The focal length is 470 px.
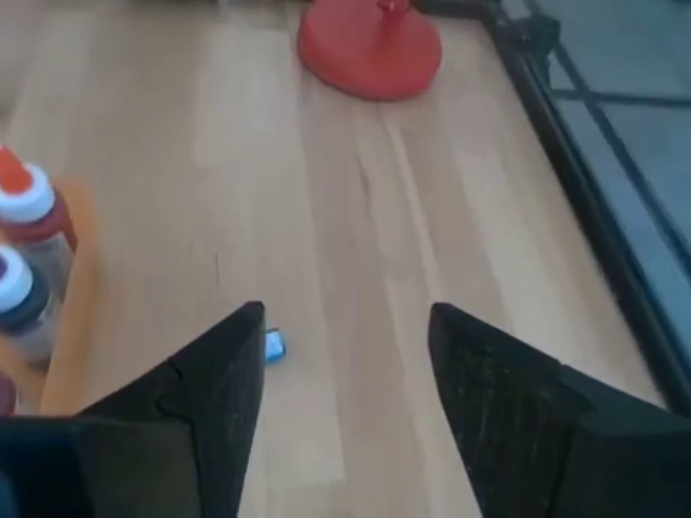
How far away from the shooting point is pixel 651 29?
2640mm

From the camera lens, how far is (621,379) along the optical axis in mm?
360

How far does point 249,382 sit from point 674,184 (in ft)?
7.710

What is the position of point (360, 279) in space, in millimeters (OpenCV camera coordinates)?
(10, 15, 349)

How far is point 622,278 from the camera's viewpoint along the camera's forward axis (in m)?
0.396

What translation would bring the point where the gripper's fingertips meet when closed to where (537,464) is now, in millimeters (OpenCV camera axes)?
(27, 11, -39)

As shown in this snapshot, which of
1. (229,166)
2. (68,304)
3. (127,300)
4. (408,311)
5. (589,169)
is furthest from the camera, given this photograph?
(589,169)

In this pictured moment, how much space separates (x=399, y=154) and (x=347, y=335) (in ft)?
0.611

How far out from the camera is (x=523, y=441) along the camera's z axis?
7.4 cm

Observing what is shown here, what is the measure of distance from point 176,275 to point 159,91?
186 millimetres

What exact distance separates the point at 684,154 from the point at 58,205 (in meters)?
2.508

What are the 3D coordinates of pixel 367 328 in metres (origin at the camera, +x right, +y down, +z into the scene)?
(0.015, 0.049, 0.330)

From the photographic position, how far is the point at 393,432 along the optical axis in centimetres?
29.7

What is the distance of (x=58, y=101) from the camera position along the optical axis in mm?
365

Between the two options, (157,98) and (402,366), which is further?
(157,98)

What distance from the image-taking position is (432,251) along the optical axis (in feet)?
1.243

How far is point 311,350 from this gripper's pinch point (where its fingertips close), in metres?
0.207

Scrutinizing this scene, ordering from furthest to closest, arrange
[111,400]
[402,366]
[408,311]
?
[408,311] → [402,366] → [111,400]

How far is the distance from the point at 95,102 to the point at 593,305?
0.441 metres

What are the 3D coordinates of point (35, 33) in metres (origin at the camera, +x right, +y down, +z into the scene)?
(-0.282, -0.205, 0.397)

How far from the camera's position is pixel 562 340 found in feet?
1.198

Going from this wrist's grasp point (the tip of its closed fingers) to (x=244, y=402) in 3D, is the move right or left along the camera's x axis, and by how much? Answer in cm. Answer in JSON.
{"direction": "left", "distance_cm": 2.0}

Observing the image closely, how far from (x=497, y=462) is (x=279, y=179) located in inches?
12.74

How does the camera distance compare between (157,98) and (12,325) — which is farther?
(157,98)

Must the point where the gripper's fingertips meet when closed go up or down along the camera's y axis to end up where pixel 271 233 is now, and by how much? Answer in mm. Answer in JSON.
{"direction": "up", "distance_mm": 37}

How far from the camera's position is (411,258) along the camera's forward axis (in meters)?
0.370

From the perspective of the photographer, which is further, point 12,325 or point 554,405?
point 12,325
